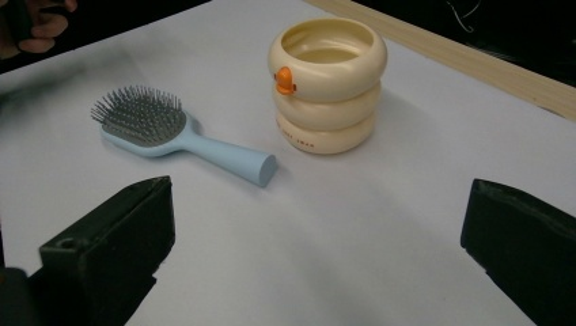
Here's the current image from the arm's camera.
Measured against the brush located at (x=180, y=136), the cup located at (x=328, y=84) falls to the right in the image.
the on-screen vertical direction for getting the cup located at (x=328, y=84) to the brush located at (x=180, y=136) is down
